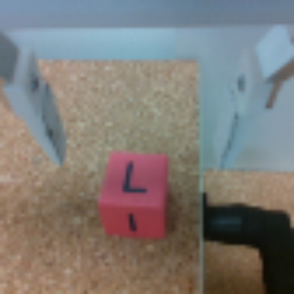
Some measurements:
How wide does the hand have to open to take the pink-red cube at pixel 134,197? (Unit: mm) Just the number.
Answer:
32
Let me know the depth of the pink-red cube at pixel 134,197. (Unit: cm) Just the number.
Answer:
18.5
